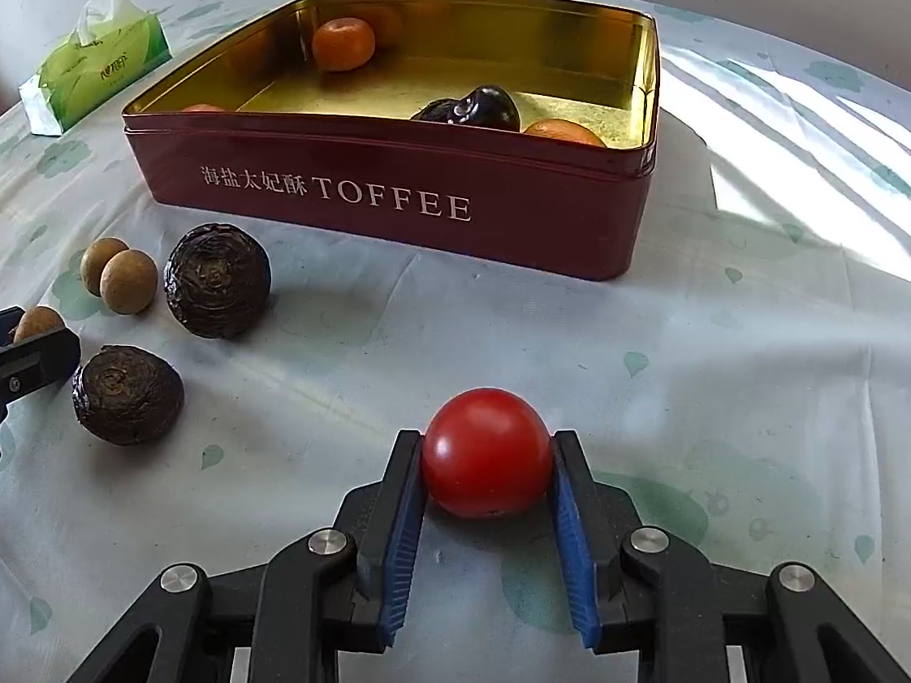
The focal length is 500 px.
[request] Suppose a fan blew on the dark wrinkled fruit near (x=215, y=272) from the side that faces the centre of the picture. Which way would it get pushed, left or right?
[reply] left
[request] Filling the blank in 'the dark wrinkled fruit near (x=215, y=272) is to the ___ of the red cherry tomato near (x=486, y=451)', which word makes it false, right or left?
[reply] right
